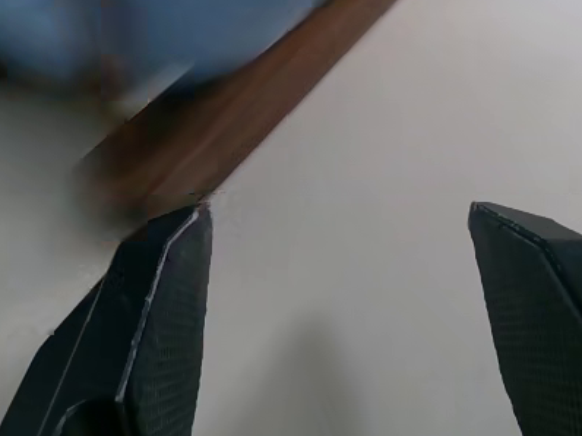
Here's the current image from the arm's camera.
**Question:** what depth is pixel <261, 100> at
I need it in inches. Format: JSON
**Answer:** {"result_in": 6.1}

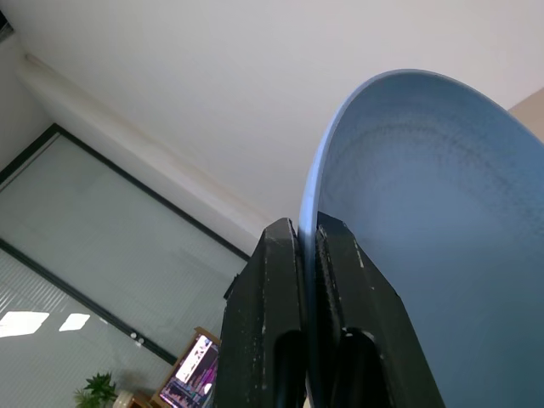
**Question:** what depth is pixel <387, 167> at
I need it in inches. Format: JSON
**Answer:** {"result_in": 5.7}

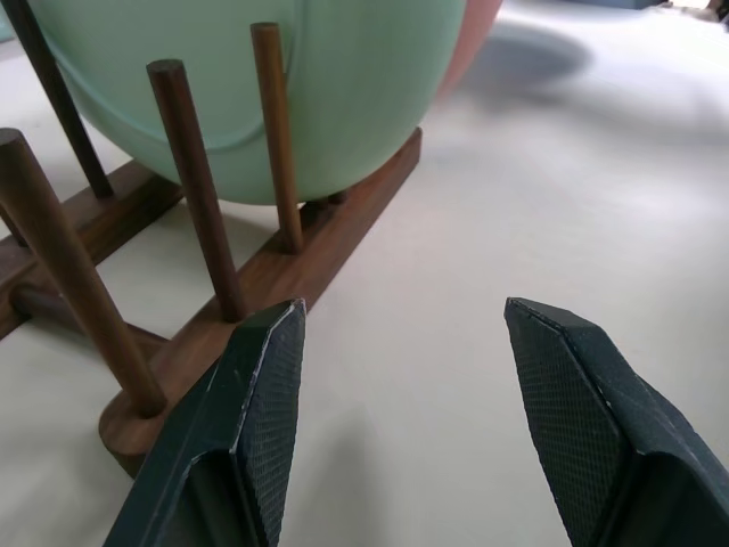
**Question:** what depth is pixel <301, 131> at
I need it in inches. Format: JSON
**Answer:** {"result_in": 5.7}

